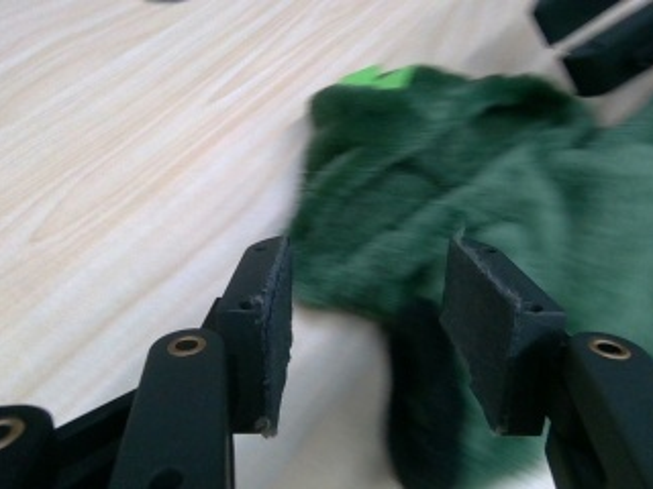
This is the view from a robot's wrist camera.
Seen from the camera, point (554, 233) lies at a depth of 14 centimeters.
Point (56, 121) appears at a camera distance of 21 centimeters.
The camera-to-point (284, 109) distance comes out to 22 centimeters.
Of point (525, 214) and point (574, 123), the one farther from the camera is point (574, 123).
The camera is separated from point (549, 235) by 14 centimeters.
